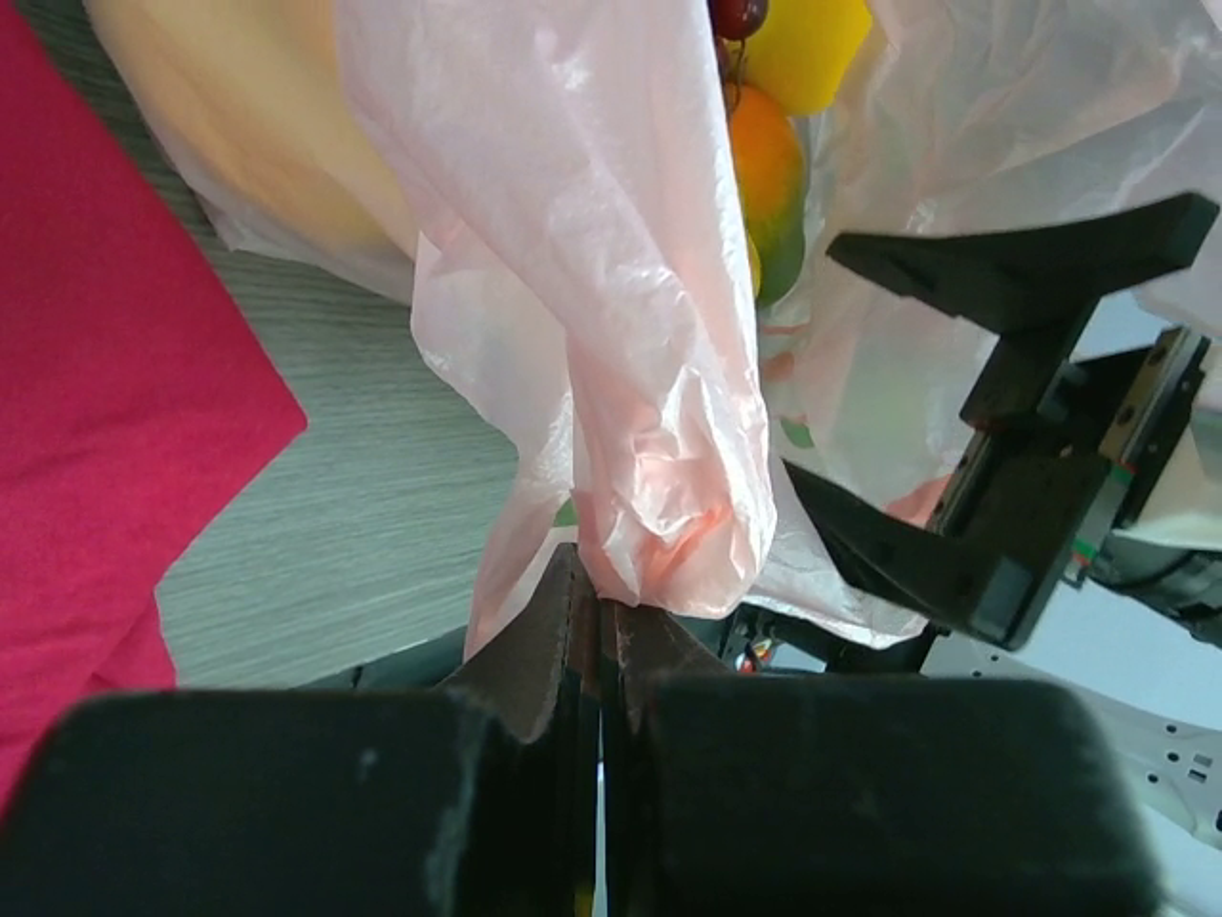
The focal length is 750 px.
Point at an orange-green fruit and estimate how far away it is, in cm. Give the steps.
Pixel: (770, 163)
Opposite edges: (757, 90), (790, 288)
Span in the image = √((790 - 757)² + (288 - 90)²) = 201 px
Physical span ≈ 8.4 cm
Distance = focal length × physical span / span in the image = 750 × 8.4 / 201 = 31.3 cm
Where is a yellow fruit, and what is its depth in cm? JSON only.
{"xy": [808, 39], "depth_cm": 27.8}
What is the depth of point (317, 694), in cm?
3.4
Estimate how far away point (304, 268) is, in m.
0.222
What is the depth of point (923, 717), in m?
0.033
